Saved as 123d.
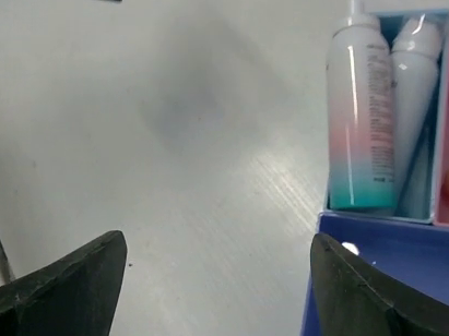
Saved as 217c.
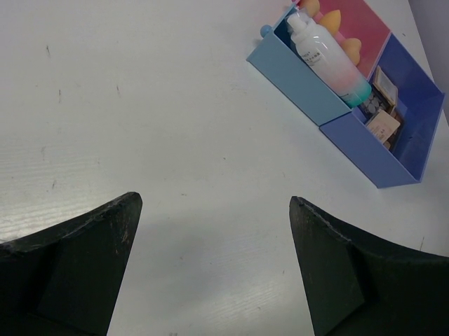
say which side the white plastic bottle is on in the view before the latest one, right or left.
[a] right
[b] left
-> [a]
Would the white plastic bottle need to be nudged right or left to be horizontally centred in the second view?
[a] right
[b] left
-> [b]
